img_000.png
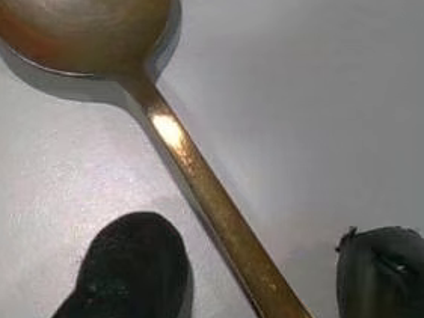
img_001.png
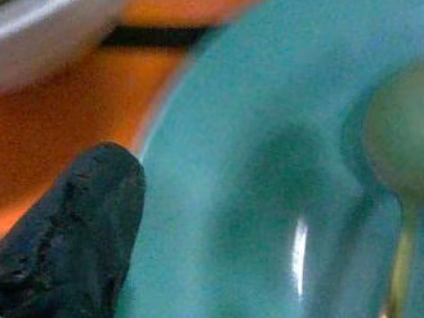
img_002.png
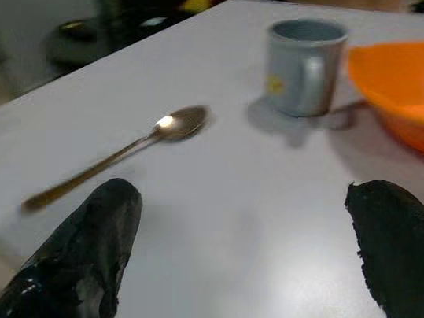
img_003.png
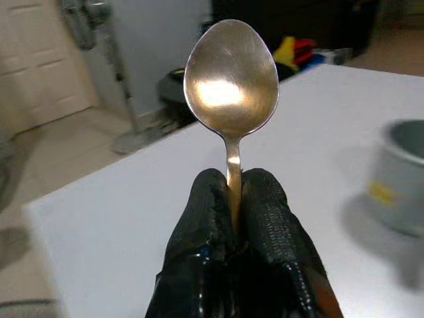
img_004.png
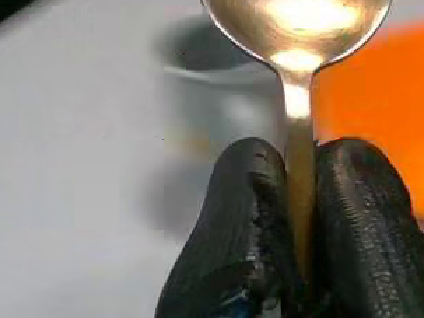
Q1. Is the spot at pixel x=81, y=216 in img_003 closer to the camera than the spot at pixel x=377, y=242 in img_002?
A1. no

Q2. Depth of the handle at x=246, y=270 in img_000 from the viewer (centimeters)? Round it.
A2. 10

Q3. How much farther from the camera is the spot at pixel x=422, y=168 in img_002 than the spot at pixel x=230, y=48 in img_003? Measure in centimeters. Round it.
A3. 14

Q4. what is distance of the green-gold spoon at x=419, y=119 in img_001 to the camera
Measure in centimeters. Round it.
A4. 15

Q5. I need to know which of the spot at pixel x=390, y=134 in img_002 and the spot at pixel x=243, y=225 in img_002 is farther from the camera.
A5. spot at pixel x=390, y=134 in img_002

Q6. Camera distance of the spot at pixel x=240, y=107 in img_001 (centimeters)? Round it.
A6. 15

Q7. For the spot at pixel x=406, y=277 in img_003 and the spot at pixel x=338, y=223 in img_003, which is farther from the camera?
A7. spot at pixel x=338, y=223 in img_003

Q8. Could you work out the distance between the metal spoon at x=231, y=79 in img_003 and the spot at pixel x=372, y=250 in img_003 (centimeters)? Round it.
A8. 23

